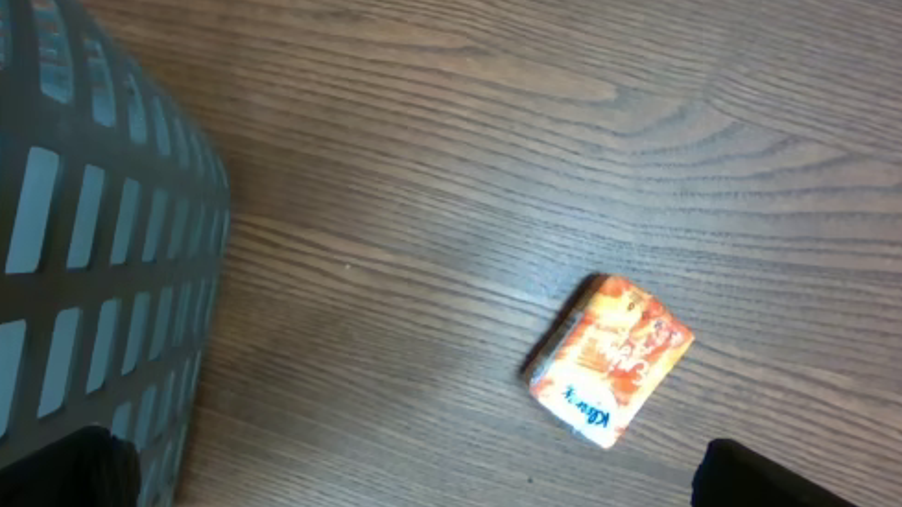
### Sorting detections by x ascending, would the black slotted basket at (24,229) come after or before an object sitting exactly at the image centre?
before

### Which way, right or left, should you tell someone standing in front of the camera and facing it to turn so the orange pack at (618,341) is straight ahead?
left

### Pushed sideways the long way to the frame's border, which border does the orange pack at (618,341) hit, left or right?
left

